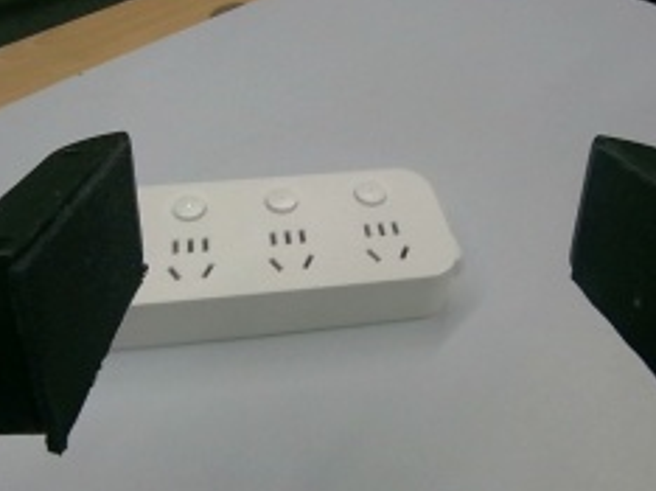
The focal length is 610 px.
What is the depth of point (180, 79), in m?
0.40
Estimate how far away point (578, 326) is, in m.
0.28
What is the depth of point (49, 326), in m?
0.08
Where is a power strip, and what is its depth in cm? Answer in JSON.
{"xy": [287, 253], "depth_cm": 26.1}
